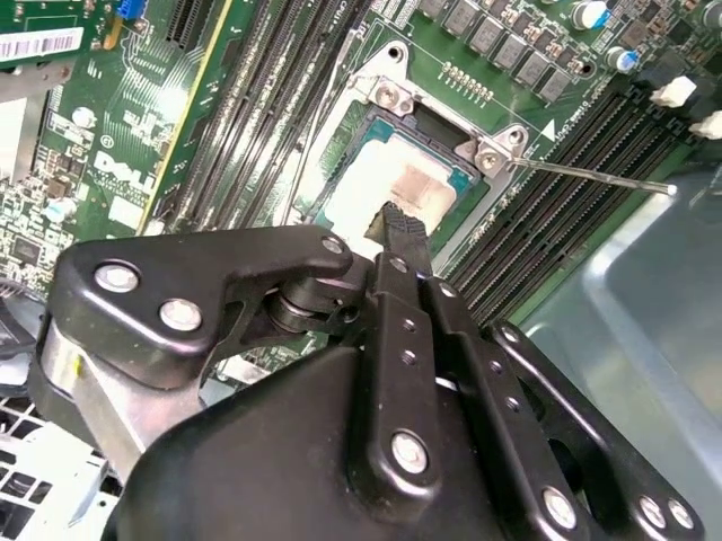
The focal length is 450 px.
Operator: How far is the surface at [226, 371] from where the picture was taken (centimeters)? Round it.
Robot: approx. 24 centimeters
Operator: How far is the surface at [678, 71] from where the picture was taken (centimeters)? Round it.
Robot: approx. 15 centimeters
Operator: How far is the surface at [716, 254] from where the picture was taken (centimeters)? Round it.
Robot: approx. 15 centimeters
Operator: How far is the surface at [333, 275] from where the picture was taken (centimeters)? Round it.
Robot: approx. 11 centimeters
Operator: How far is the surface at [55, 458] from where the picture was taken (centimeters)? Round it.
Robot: approx. 23 centimeters
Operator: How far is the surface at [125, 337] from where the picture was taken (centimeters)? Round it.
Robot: approx. 6 centimeters
